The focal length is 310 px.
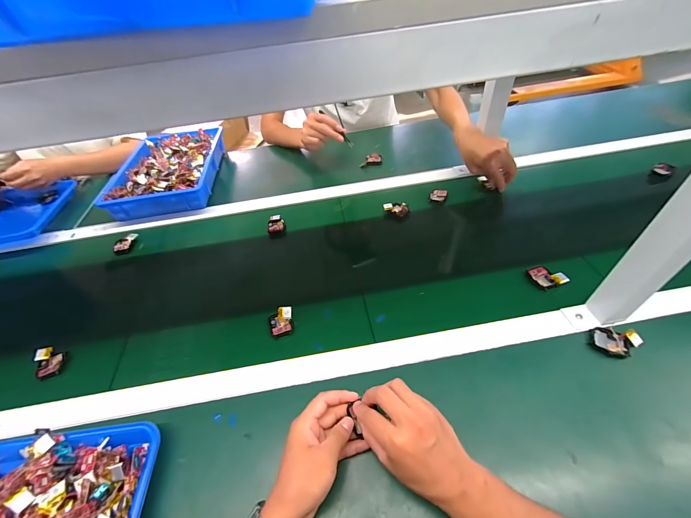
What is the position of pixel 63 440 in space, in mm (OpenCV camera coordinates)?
(-360, 231, 397)

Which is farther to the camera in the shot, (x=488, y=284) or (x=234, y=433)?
(x=488, y=284)

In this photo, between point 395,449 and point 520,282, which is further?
point 520,282

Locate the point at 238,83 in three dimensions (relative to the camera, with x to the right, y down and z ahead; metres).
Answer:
(-0.070, -0.115, 0.204)

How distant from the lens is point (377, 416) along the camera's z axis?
1.086 feet

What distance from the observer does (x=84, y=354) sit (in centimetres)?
51.3

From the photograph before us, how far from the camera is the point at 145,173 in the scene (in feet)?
2.498

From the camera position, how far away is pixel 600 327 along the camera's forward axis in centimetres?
45.2

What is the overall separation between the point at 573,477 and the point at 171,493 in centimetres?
46.6

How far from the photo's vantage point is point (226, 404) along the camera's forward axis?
16.99 inches

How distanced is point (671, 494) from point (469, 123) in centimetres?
68.0

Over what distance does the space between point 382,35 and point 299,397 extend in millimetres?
429

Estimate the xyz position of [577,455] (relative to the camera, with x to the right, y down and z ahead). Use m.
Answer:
(0.271, 0.229, 0.364)

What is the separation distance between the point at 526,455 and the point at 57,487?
0.542m

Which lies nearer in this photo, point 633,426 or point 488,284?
point 633,426

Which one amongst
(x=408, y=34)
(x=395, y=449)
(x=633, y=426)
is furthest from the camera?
(x=633, y=426)

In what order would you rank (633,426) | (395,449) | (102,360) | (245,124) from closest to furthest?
(395,449)
(633,426)
(102,360)
(245,124)

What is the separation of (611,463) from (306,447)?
0.350 meters

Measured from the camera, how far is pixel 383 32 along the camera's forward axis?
200mm

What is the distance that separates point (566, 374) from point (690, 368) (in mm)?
150

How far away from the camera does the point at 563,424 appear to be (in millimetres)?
387

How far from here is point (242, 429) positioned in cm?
41.6

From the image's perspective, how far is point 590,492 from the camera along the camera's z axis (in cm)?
34.1
